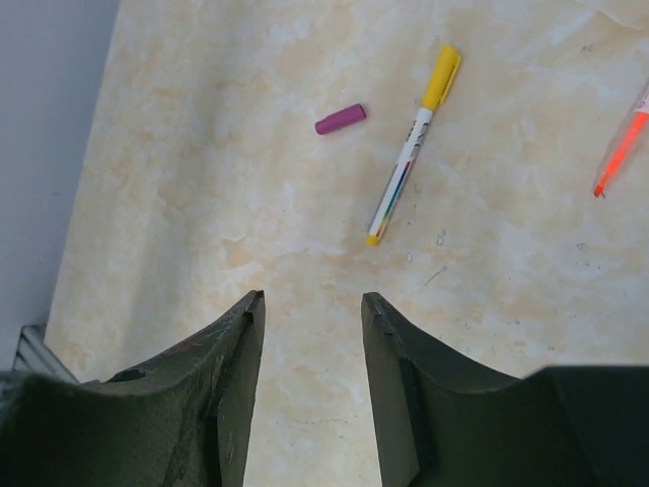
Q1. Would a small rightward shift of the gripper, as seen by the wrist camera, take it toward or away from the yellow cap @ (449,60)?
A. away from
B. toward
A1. B

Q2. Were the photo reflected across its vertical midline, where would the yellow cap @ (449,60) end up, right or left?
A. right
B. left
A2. B

